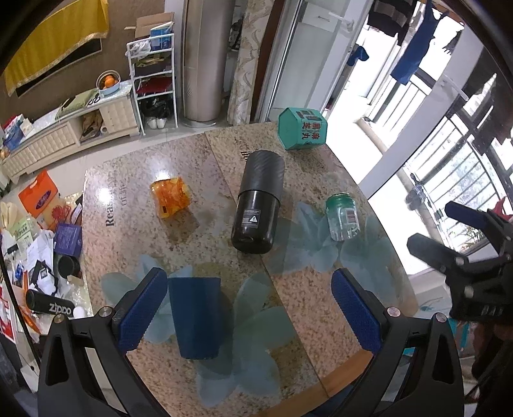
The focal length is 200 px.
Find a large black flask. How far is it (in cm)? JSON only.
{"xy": [260, 202], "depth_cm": 29.5}
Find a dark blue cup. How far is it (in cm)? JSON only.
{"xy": [196, 316], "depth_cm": 21.1}
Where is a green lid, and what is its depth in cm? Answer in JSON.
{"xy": [340, 201], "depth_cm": 34.7}
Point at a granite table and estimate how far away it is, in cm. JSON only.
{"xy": [199, 231], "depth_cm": 33.0}
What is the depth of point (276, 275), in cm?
31.8
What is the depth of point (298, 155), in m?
0.466
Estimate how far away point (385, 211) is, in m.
1.516
